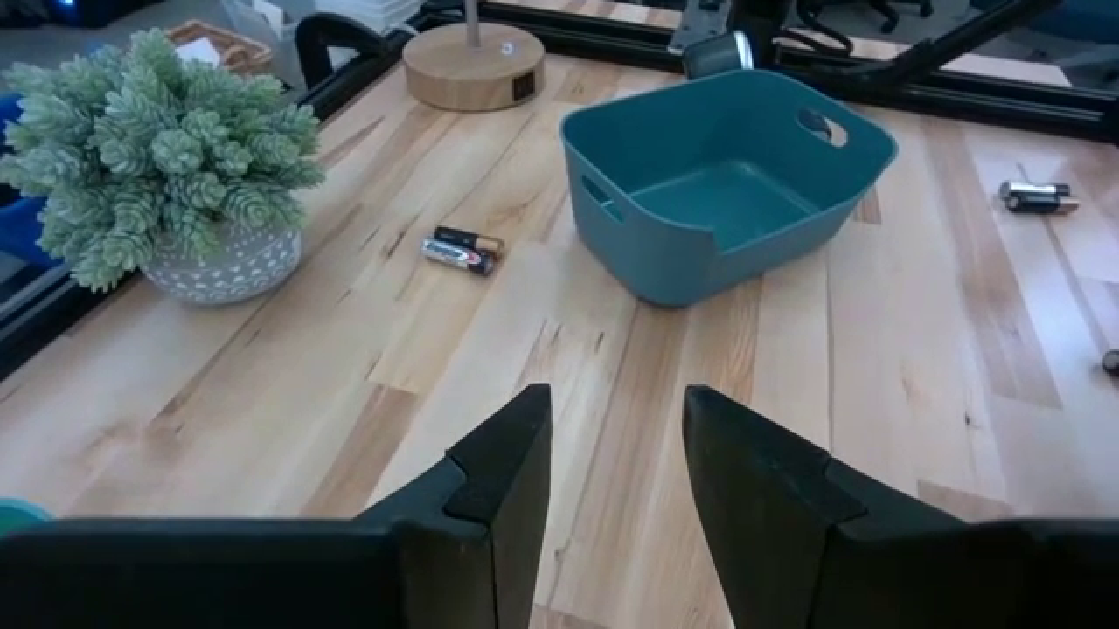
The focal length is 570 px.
After spinning the image a half circle, would the dark battery at (1023, 201) lie right or left of centre?
Left

Suppose a camera move to centre the dark battery at (1023, 201) is too large. Which side of centre will the dark battery at (1023, 201) end up on, left or right?
Left

